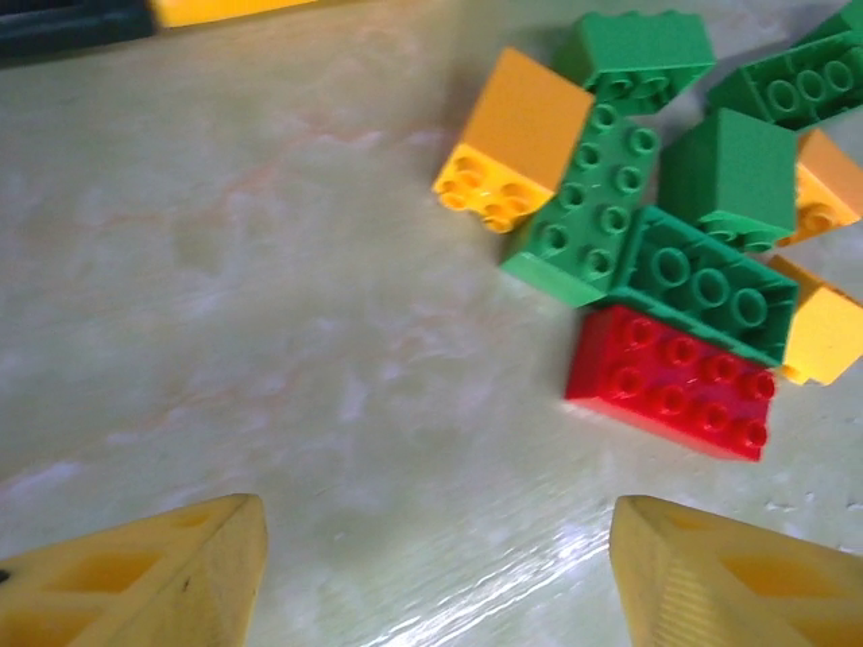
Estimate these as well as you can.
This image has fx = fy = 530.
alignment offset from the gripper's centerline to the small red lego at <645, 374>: right by 6 centimeters, down by 2 centimeters
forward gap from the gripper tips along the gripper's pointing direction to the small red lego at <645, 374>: 7 centimeters
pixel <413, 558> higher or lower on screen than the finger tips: lower
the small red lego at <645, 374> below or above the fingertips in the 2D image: above
